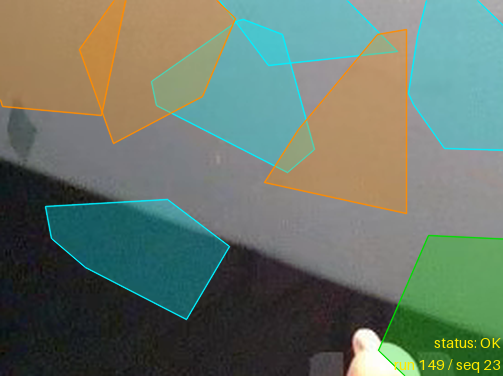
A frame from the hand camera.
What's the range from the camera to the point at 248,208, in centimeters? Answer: 64.1 centimetres
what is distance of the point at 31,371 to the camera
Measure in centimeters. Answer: 51.4 centimetres
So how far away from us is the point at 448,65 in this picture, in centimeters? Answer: 45.6 centimetres
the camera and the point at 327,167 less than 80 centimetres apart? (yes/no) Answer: yes
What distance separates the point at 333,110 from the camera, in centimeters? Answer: 53.8 centimetres
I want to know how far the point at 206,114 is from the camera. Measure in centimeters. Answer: 64.0 centimetres
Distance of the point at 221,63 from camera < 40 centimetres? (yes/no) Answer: no
